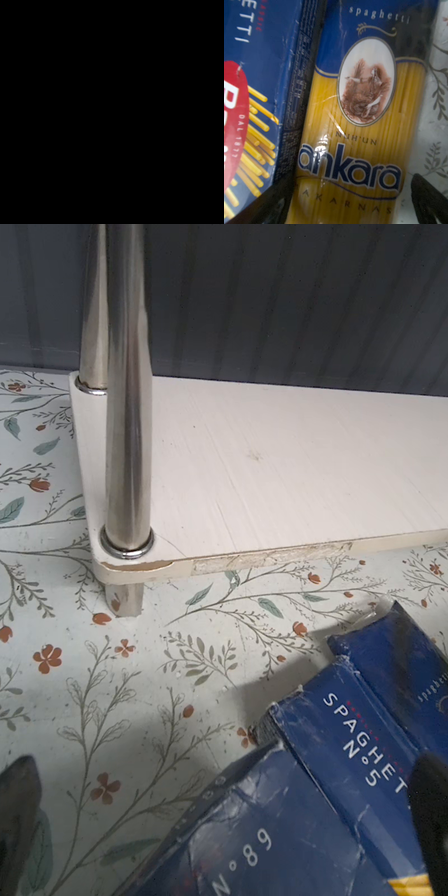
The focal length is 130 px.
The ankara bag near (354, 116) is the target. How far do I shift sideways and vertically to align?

0.3 cm to the right, 4.5 cm up

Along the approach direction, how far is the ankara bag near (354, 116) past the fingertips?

around 1.3 cm

